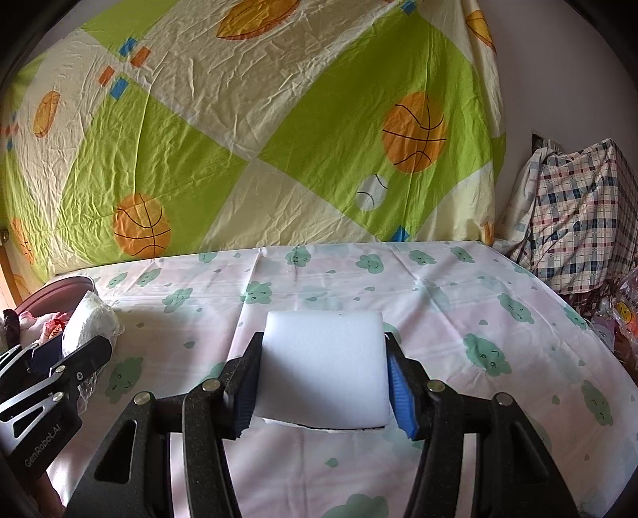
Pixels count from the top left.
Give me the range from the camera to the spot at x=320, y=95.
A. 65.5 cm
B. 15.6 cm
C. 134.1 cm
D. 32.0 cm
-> D
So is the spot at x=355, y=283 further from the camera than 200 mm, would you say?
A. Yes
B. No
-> A
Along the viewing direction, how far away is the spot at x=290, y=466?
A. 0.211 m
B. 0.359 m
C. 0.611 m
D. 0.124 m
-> D
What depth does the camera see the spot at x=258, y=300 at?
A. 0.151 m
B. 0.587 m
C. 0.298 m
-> C
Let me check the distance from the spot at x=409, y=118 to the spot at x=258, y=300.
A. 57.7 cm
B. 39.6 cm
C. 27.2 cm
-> B
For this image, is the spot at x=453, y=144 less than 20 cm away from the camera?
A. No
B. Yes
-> A
